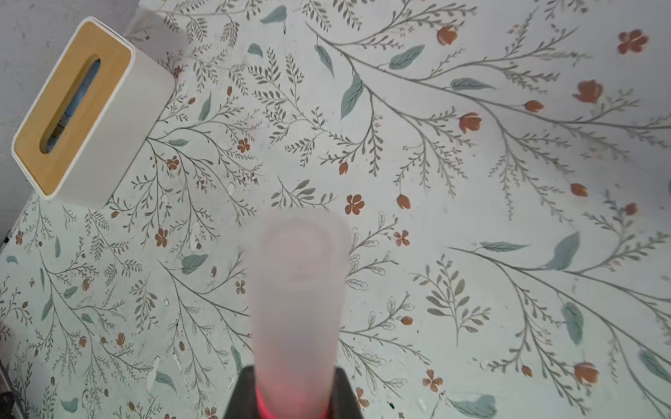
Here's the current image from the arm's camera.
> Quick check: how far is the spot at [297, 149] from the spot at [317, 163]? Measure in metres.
0.025 m
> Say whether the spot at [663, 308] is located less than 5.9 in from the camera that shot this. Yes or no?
No
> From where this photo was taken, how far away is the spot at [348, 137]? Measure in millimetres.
306 mm
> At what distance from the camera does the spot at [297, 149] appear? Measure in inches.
12.6 in
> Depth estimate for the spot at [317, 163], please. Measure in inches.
12.3 in
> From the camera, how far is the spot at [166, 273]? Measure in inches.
13.5 in
